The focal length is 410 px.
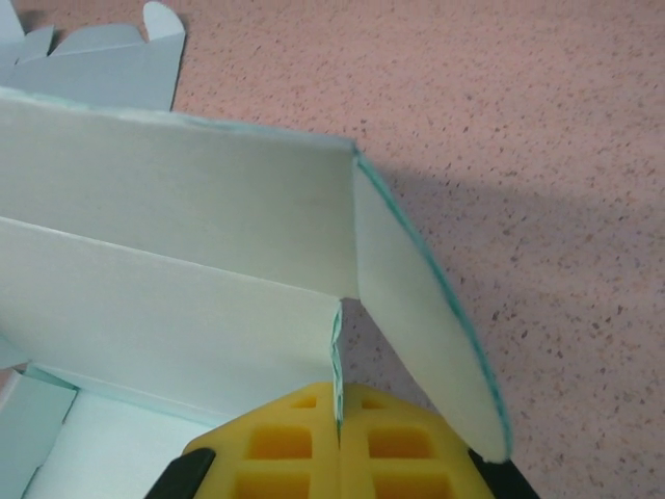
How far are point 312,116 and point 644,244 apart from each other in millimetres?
226

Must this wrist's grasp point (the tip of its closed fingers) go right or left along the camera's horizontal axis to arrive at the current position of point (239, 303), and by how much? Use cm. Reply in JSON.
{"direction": "left", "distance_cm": 2.3}

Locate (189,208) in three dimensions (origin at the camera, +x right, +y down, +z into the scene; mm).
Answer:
(-25, -8, 70)

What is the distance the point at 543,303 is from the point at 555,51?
20.9 cm

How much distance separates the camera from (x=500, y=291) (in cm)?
21.7

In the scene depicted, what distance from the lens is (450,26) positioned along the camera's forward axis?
0.336 metres

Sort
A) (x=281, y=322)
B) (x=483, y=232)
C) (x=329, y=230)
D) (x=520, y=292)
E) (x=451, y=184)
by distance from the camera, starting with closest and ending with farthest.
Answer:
(x=329, y=230)
(x=281, y=322)
(x=520, y=292)
(x=483, y=232)
(x=451, y=184)

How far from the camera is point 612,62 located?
28.9 centimetres

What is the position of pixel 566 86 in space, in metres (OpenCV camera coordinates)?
(0.164, -0.118, 0.284)

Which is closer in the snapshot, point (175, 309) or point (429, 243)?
point (175, 309)

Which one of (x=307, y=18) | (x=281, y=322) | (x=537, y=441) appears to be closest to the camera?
(x=281, y=322)

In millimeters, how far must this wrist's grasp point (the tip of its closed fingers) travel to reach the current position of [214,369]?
52

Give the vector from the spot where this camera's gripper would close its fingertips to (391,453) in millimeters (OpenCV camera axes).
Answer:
(9, 0, -22)

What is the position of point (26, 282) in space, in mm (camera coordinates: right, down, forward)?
(-91, 8, 119)

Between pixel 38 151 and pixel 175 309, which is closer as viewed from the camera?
pixel 38 151

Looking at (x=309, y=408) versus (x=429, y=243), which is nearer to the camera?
(x=309, y=408)

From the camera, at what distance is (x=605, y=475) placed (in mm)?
170

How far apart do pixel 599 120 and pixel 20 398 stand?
355 mm

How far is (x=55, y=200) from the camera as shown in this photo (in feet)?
0.267

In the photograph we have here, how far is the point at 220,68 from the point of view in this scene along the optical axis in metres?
0.352

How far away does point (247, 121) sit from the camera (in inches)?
12.33

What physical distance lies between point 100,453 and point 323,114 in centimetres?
25.0

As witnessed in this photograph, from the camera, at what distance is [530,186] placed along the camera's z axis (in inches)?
9.74

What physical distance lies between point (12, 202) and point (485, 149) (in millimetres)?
253

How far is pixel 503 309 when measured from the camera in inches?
8.34

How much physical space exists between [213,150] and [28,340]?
0.151m

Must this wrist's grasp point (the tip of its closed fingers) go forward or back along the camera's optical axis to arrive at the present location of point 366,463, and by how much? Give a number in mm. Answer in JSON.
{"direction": "back", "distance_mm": 34}
